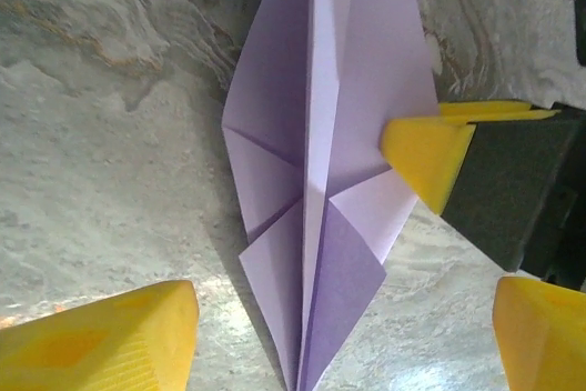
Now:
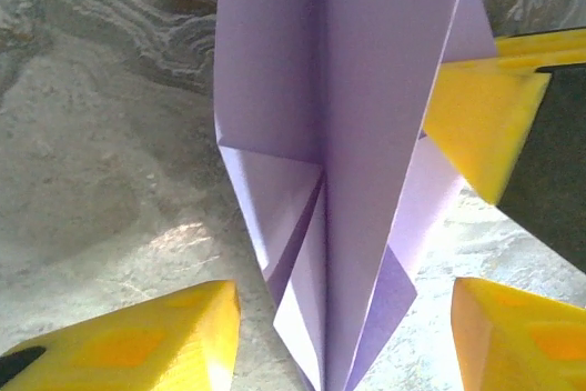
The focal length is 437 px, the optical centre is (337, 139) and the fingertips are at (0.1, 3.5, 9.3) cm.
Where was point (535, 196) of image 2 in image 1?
[466, 209]
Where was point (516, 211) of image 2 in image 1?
[454, 220]
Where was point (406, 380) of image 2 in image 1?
[366, 377]
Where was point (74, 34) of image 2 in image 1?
[185, 70]
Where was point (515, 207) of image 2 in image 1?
[453, 216]
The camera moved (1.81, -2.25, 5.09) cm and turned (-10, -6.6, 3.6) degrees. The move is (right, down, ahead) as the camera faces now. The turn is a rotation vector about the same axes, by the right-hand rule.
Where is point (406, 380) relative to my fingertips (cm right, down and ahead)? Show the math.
In image 1: (366, 377)
Lens distortion: small
With the camera's turn undone = (366, 377) rotated by (10, 6.6, -3.6) degrees = (425, 285)
Disparity in y = 285 − 380 = -95 px
Pixels from centre = 285 − 139 = 146 px
Depth = (focal length × move down − pixels from centre × move ahead) / disparity = (437 × (-2.25) − 146 × 5.09) / (-95) = (-983.25 − 743.14) / (-95) = -1726.39 / (-95) = 18.2 cm
Right of the camera = (x − centre x) × depth / focal length = (406 − 337) × 18.2 / 437 = 2.9 cm
Down from the camera = (y − centre y) × depth / focal length = (380 − 139) × 18.2 / 437 = 10.0 cm
Offset = (right, down, depth) − fingertips = (2.9, 10.0, 18.2) − (0.1, 3.5, 9.3) = (2.8, 6.5, 8.9) cm
Would the fingertips close on that exact spot? no
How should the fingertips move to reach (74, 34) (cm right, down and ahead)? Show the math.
In image 1: (185, 70)
Lens distortion: small
With the camera's turn undone = (185, 70) rotated by (10, 6.6, -3.6) degrees = (228, 1)
Disparity in x = 228 − 74 = 154 px
Pixels from centre = 228 − 337 = -109 px
Depth = (focal length × move right − pixels from centre × move ahead) / disparity = (437 × 1.81 − (-109) × 5.09) / 154 = (790.97 − (-554.81)) / 154 = 1345.78 / 154 = 8.7 cm
Right of the camera = (x − centre x) × depth / focal length = (74 − 337) × 8.7 / 437 = -5.2 cm
Down from the camera = (y − centre y) × depth / focal length = (34 − 139) × 8.7 / 437 = -2.1 cm
Offset = (right, down, depth) − fingertips = (-5.2, -2.1, 8.7) − (0.1, 3.5, 9.3) = (-5.3, -5.6, -0.6) cm
Would the fingertips close on that exact spot? no
